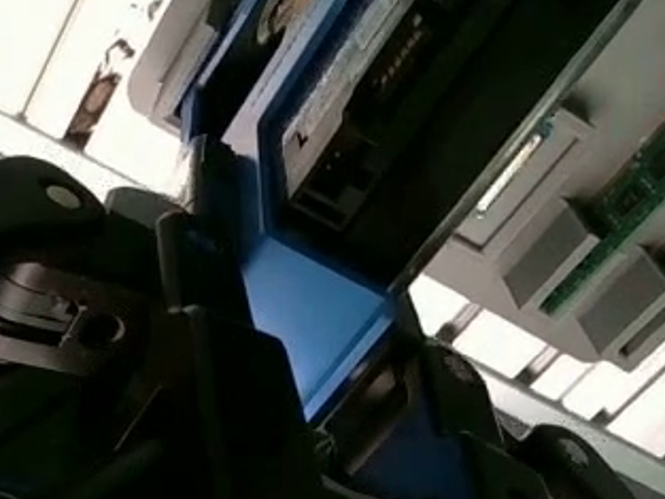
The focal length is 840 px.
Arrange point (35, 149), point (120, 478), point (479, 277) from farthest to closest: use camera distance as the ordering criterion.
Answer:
1. point (479, 277)
2. point (35, 149)
3. point (120, 478)

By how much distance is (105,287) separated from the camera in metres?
0.104

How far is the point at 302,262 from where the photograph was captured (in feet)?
0.409

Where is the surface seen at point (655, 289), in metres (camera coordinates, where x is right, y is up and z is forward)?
(0.108, -0.014, 0.300)

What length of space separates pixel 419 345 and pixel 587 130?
17.1 centimetres

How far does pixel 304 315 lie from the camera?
128mm

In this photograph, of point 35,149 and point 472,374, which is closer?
point 472,374

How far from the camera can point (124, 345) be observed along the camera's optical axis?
0.109m

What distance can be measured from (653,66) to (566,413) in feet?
0.481

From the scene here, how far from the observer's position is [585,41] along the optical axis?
0.118 metres

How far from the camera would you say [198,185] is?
145 mm

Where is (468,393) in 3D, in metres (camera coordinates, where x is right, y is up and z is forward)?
(0.019, -0.021, 0.123)

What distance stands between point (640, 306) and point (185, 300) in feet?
0.768

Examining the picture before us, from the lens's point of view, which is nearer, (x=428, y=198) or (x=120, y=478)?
(x=120, y=478)

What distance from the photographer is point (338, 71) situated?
136mm

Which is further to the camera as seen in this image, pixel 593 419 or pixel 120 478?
pixel 593 419

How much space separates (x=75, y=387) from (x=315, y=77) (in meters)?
0.067

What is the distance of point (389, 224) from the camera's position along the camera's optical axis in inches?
5.06

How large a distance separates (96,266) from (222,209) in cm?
3.6

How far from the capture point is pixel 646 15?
0.275 metres

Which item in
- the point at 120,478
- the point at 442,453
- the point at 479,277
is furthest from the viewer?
the point at 479,277

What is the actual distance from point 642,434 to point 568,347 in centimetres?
6.5

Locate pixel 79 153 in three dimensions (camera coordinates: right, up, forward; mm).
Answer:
(-89, 34, 288)
